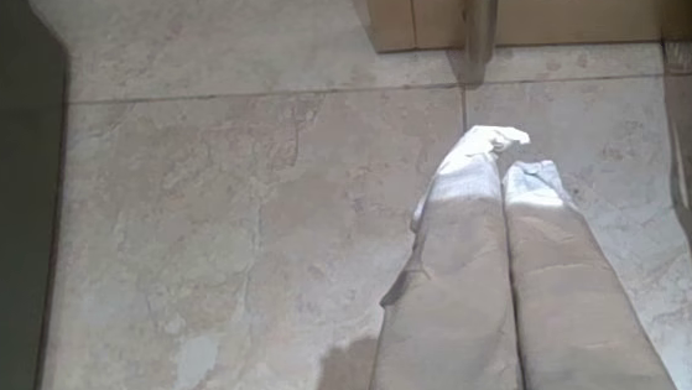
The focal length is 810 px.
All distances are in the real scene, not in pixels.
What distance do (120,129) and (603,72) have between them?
0.473m

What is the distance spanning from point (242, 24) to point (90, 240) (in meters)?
0.258

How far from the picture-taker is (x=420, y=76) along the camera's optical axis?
801mm

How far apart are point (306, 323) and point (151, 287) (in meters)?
0.142

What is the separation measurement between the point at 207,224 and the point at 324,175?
0.384 ft

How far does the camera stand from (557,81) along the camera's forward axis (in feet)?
2.594

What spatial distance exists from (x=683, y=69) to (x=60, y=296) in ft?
2.062

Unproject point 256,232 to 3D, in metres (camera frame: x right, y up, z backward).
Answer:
(-0.080, -0.034, -0.753)

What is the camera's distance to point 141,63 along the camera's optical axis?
0.821 metres

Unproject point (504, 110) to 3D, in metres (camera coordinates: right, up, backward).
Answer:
(0.155, 0.083, -0.785)

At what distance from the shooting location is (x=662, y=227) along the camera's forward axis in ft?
2.390

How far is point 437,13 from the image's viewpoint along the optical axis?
74.0 centimetres

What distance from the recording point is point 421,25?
758 mm

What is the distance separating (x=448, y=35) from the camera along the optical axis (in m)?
0.769

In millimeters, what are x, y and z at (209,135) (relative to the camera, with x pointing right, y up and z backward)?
(-128, 56, -790)

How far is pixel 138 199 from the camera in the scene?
2.528ft

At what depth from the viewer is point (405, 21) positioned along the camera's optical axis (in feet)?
2.449

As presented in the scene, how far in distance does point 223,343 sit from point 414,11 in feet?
1.118
